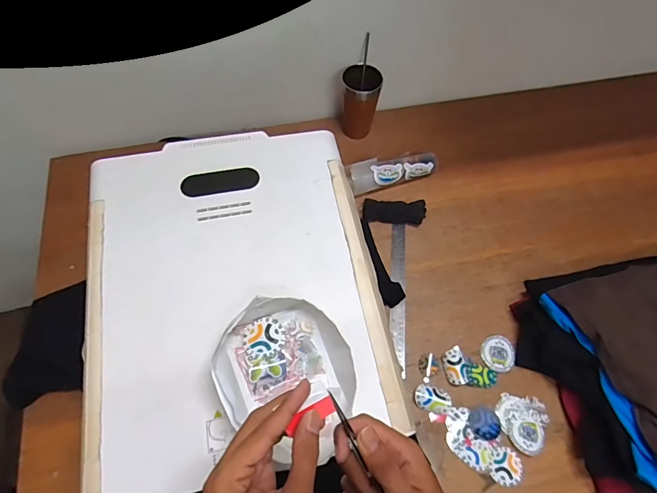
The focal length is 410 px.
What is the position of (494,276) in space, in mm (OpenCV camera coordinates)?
(326, 59, 785)

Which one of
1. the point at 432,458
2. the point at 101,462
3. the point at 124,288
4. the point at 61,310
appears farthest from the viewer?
the point at 61,310

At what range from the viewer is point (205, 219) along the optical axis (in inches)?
24.60

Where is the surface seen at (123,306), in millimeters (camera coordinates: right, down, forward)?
(-277, 81, 555)

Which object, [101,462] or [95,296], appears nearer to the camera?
[101,462]

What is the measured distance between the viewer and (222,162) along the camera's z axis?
67.1cm

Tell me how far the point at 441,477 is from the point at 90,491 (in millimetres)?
485

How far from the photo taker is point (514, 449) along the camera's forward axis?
646mm

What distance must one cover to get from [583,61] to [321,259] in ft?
3.229

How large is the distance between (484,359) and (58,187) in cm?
90.4

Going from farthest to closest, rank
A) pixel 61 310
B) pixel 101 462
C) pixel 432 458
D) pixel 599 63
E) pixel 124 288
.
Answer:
pixel 599 63, pixel 61 310, pixel 432 458, pixel 124 288, pixel 101 462

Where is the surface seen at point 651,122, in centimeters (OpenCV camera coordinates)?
(80.7, -31.0, 99.2)

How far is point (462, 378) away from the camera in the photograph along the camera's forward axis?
0.685 m

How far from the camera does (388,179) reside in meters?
0.827

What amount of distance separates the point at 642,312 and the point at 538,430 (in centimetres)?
27.0

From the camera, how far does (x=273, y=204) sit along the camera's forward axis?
63.8cm

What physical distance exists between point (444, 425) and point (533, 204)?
0.487 m

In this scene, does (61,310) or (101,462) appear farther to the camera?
(61,310)

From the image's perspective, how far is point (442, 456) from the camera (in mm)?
645

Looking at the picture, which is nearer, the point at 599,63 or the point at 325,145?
the point at 325,145

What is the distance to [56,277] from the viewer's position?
2.444 ft

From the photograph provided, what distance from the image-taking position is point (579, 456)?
25.43 inches

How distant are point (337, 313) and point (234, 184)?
26.8cm
